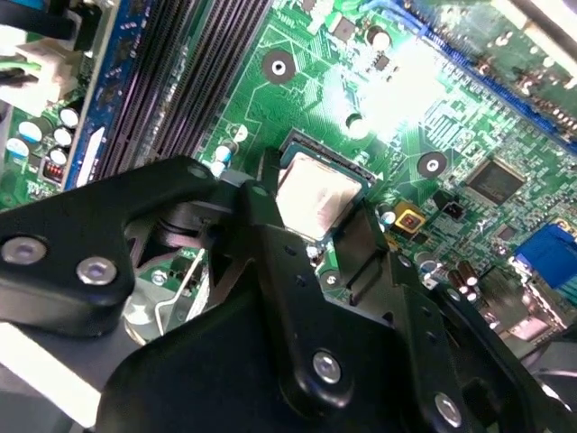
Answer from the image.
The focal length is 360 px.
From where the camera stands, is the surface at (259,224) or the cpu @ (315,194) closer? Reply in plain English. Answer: The nearer one is the surface at (259,224).
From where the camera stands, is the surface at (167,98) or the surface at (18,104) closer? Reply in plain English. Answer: The nearer one is the surface at (18,104).
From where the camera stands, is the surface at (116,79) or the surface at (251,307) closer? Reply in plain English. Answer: The nearer one is the surface at (251,307).
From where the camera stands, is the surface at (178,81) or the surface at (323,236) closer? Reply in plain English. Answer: The nearer one is the surface at (178,81).
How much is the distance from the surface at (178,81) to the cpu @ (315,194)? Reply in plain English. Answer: 2.7 inches or so.
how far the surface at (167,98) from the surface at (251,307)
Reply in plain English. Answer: About 3.7 inches, straight-line.
